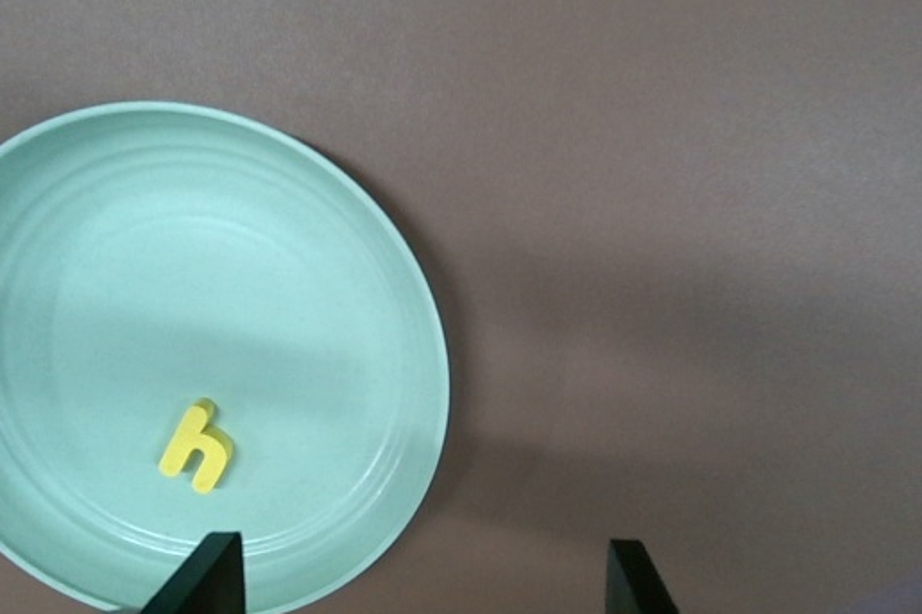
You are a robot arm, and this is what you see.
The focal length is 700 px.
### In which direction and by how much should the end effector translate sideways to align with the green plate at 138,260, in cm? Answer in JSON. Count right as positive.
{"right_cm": -11.6}

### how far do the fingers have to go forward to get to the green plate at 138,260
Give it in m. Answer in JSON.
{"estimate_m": 0.107}

